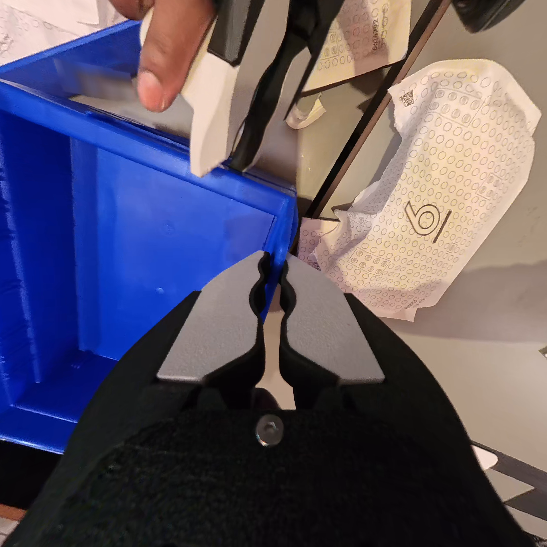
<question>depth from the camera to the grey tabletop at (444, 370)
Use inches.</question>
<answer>13.8 inches</answer>
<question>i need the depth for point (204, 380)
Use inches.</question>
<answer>2.5 inches</answer>
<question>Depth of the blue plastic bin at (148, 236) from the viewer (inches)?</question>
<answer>9.2 inches</answer>
